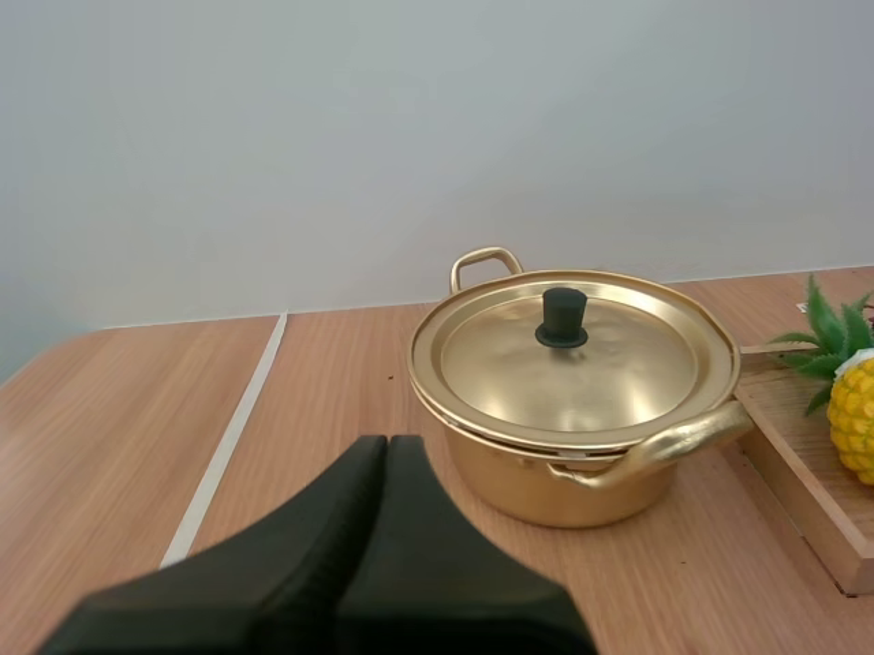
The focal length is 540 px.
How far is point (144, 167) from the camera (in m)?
0.429
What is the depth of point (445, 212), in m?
0.456
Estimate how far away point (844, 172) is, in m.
0.446
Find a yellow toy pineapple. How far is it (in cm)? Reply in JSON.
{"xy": [854, 401], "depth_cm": 25.3}
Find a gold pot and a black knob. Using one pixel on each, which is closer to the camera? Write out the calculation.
Gold pot: at (574, 396), depth ≈ 24.3 cm
Black knob: at (560, 318), depth ≈ 26.8 cm
Depths: 24.3 < 26.8
Closer: gold pot
